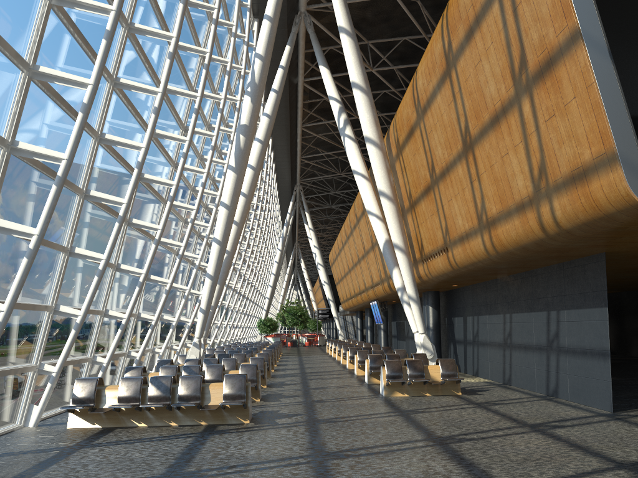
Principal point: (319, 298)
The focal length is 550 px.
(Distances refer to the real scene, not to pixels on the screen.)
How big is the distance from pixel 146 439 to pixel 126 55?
7.50m

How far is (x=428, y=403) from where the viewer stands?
473 inches

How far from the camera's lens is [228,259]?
19.3 metres

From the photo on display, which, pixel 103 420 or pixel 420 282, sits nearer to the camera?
pixel 103 420

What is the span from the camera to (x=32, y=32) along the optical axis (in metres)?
7.65

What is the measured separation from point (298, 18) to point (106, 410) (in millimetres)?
18472

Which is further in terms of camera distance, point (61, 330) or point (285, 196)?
point (285, 196)

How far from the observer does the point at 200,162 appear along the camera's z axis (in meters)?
19.1

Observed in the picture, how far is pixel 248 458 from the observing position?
7266 mm

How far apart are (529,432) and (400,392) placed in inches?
196

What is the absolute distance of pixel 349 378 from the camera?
59.7 feet

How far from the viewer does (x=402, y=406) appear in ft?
38.2

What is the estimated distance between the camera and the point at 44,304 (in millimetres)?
9951

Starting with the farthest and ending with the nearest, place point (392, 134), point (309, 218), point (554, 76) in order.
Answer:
point (309, 218) → point (392, 134) → point (554, 76)

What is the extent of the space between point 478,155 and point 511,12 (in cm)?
298

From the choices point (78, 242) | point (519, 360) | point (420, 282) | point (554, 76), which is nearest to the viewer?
point (554, 76)

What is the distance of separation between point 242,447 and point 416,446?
2482 millimetres

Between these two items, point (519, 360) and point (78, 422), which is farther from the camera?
point (519, 360)

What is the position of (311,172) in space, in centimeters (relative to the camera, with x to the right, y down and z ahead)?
(-67, -1181, 5150)

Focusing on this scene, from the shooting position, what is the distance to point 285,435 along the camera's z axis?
8.72 m

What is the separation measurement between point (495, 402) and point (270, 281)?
38.9 m

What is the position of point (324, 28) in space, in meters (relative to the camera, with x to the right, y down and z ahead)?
(0.26, -11.93, 24.27)

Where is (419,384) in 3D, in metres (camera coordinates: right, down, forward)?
(2.47, 2.11, 13.48)
